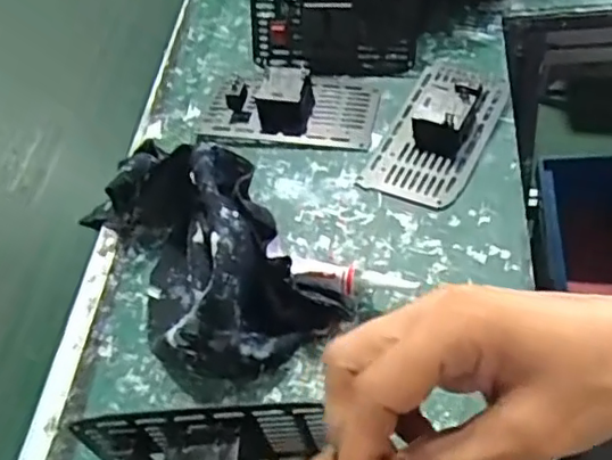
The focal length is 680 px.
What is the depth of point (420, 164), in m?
0.469
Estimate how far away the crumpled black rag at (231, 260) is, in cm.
41.2
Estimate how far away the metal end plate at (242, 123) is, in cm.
51.4
